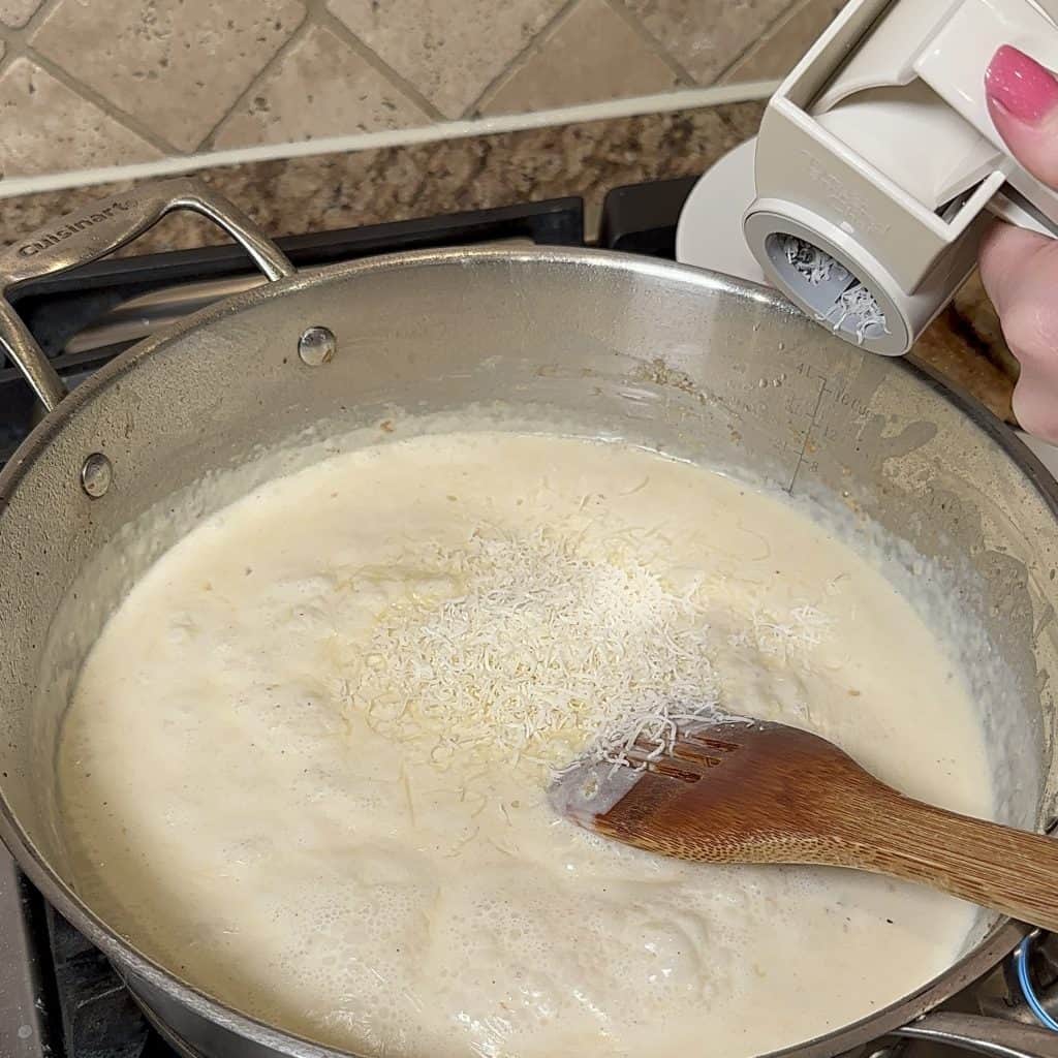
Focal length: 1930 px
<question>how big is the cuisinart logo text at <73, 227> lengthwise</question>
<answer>0.036 meters</answer>
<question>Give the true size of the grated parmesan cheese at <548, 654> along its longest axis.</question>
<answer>0.139 meters</answer>
